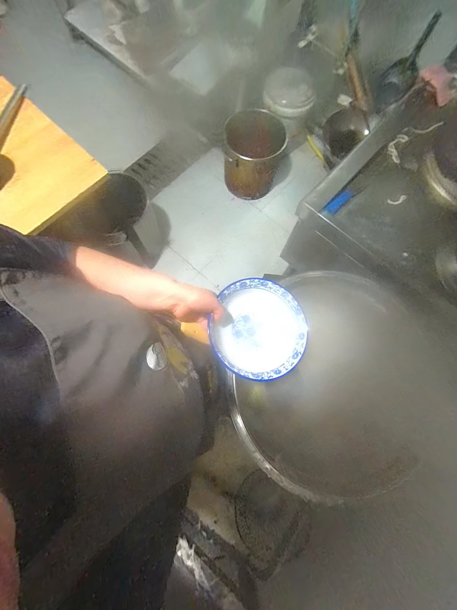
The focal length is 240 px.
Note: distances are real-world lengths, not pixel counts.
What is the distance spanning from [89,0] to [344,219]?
2.310 meters

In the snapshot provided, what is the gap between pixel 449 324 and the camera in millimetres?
728

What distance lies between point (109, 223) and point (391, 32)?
1.738m

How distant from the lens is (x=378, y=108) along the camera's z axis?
1.440m

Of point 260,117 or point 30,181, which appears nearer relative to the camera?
point 30,181

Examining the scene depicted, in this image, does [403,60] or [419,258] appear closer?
[419,258]

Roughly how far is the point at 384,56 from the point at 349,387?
1.766 m

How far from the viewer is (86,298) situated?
0.802 ft

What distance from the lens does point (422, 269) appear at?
30.31 inches

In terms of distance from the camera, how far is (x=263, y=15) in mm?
1167

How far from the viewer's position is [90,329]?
21.7cm

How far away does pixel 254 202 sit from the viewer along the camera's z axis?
1640 mm

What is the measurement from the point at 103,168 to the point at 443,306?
116.5 centimetres

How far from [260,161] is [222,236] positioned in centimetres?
49.8

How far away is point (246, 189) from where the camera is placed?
1.604 meters

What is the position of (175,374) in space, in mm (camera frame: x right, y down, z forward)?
(-66, 86, 304)

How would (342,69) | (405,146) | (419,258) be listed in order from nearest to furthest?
(419,258) → (405,146) → (342,69)

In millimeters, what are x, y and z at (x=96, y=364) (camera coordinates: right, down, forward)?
(-112, 50, 208)

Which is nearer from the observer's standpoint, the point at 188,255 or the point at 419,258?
the point at 419,258

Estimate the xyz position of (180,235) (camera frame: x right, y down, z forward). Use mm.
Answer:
(-332, -475, 1680)

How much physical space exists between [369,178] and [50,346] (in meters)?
1.007

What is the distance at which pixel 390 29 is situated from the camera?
1.260 metres

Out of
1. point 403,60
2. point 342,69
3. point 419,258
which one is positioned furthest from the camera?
point 342,69
